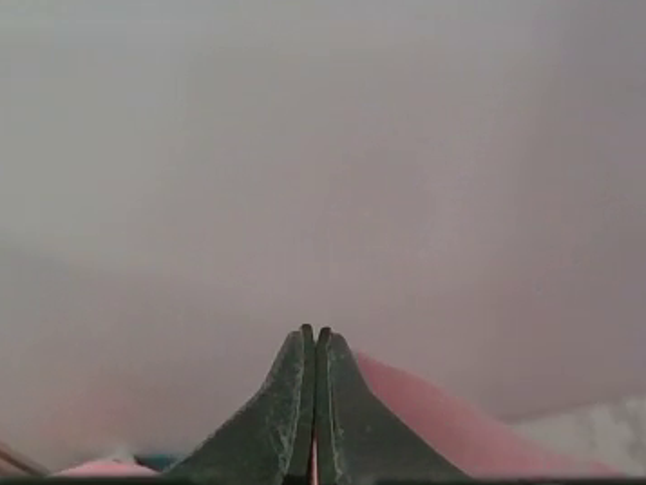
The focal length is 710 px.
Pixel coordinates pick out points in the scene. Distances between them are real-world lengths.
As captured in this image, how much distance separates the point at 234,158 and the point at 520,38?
22.5 cm

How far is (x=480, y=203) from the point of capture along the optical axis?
1.771ft

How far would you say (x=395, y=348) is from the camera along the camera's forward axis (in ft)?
2.245

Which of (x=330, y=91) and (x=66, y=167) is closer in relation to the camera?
(x=330, y=91)

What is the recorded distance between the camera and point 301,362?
125 mm

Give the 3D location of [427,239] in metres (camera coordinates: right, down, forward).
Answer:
(0.085, -0.002, 0.574)

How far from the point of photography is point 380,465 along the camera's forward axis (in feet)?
0.266

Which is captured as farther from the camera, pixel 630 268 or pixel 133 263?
pixel 133 263

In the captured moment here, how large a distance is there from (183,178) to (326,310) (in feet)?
0.607

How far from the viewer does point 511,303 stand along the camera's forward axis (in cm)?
61.3

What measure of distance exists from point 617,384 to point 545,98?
1.114 ft

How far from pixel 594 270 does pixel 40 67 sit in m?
0.454

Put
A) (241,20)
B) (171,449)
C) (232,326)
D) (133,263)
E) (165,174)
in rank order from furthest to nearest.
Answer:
(171,449) > (232,326) > (133,263) > (165,174) > (241,20)

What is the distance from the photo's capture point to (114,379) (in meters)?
0.796

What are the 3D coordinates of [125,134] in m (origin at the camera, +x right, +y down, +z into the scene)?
(-0.151, -0.082, 0.542)

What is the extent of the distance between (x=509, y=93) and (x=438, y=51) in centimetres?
5.6

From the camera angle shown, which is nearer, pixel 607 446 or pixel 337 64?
pixel 337 64

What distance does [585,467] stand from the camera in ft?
2.171

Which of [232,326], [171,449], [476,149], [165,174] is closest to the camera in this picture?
[476,149]

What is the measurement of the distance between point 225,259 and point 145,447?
402mm

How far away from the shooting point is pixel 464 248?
0.575 m

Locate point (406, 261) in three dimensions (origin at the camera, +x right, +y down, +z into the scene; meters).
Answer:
(0.070, 0.016, 0.595)

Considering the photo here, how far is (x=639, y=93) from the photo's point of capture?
0.455m
